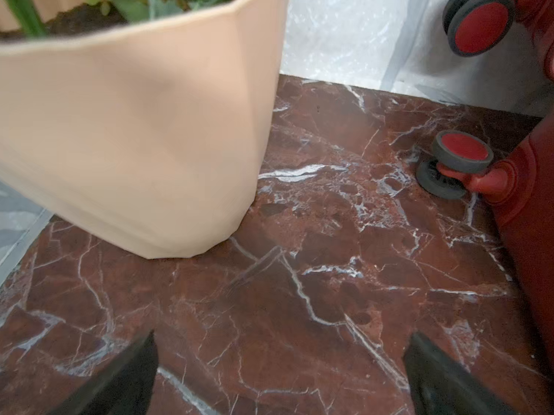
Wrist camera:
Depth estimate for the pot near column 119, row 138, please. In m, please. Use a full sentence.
The pot near column 119, row 138 has a depth from the camera of 0.092 m.
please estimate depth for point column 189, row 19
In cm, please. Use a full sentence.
In this image, the depth of point column 189, row 19 is roughly 7.5 cm.
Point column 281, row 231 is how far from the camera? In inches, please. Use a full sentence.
The z-distance from the camera to point column 281, row 231 is 9.8 in.
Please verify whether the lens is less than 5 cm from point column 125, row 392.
nope
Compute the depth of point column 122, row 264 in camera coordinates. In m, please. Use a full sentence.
The camera is separated from point column 122, row 264 by 0.224 m.
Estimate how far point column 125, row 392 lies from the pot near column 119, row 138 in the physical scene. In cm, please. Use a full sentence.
The estimated distance from point column 125, row 392 to the pot near column 119, row 138 is 8.0 cm.
